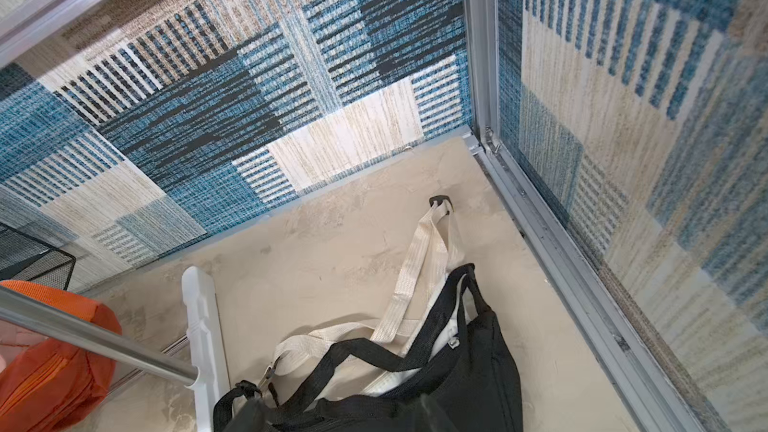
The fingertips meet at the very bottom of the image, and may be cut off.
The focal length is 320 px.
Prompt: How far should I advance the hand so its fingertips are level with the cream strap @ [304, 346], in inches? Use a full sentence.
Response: The axial distance from the jaws to the cream strap @ [304, 346] is 10.3 inches.

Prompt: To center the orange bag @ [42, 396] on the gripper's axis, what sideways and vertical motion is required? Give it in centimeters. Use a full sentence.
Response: In the end effector's frame, pointing the fingers straight at the orange bag @ [42, 396] calls for a shift of 29.3 centimeters to the left and 18.4 centimeters down.

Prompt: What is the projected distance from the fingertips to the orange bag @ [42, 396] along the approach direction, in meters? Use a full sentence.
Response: Ignoring sideways offset, the orange bag @ [42, 396] is ahead of the fingertips along the tool axis by 0.153 meters.

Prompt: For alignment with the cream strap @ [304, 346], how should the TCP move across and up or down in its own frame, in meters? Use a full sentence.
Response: To line the gripper up with the cream strap @ [304, 346] in its own frame, it should move 0.049 meters to the left and 0.225 meters down.

